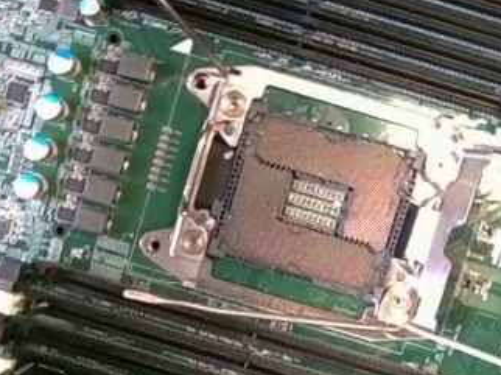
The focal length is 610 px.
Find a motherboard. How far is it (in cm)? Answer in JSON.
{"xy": [388, 232], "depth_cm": 20.2}
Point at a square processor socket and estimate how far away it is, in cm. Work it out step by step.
Position in the image: (316, 203)
Opposite edges: (228, 181), (400, 226)
Span in pixels = √((400 - 228)² + (226 - 181)²) = 178 px
Real span ≈ 5.8 cm
Distance = focal length · real span / span in pixels = 610 · 5.8 / 178 = 19.9 cm
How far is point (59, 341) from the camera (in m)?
0.205
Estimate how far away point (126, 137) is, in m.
0.199
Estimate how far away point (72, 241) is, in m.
0.208
